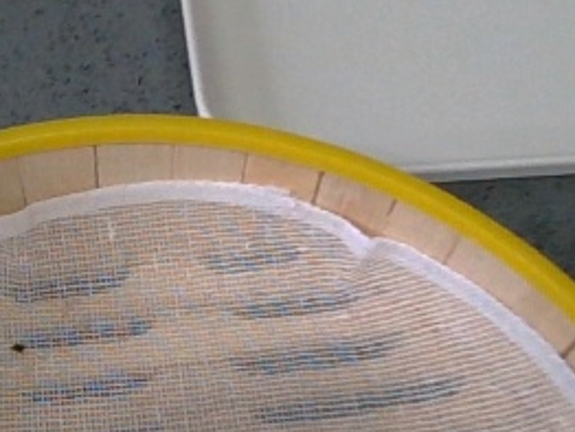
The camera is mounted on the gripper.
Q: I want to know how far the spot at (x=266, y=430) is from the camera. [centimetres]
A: I'd say 19.3 centimetres.
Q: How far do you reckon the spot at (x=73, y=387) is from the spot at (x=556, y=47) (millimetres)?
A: 222 millimetres
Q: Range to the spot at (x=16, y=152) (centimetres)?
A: Roughly 18.6 centimetres from the viewpoint.
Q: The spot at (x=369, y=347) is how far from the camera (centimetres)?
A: That's 20.7 centimetres.
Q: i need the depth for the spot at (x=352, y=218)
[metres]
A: Roughly 0.203 metres from the viewpoint.
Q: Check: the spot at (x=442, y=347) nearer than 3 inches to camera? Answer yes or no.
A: no
